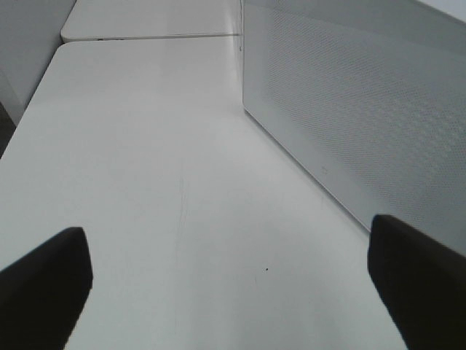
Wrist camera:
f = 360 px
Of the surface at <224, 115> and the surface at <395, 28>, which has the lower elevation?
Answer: surface at <224, 115>
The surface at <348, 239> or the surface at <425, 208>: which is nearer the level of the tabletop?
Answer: surface at <348, 239>
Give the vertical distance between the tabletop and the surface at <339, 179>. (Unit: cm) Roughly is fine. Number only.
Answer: 4
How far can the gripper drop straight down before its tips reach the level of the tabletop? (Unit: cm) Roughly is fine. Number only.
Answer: 25
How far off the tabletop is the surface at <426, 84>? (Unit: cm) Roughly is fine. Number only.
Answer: 19
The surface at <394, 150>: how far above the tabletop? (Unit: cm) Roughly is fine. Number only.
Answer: 12
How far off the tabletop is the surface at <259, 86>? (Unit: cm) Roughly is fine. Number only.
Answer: 7
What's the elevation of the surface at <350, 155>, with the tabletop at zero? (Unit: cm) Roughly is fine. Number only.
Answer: 8
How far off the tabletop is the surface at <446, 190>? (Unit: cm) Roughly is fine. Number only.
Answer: 12
